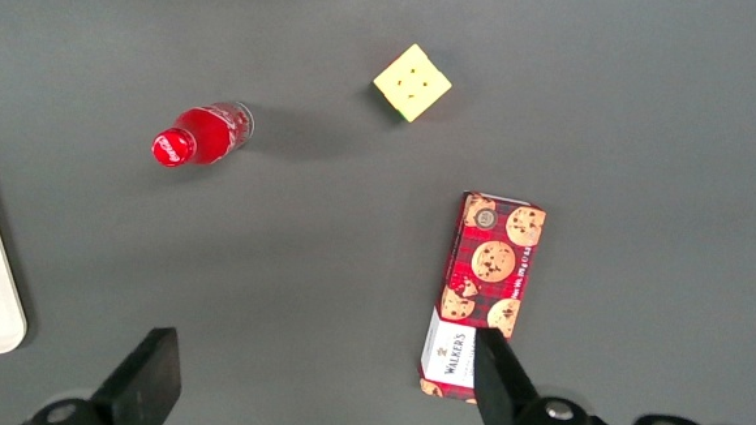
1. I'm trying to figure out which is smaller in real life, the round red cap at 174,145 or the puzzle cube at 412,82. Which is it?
The round red cap
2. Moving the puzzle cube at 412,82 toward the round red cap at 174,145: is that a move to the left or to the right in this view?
Left
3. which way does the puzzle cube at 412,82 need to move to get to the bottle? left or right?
Left
